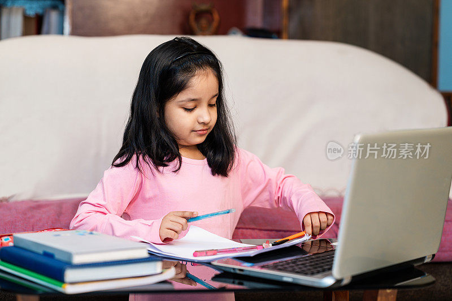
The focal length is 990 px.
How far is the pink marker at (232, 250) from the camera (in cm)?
180.1
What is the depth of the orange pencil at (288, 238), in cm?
190.3
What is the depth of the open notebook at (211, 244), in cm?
186.2
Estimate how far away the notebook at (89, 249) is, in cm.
161.7
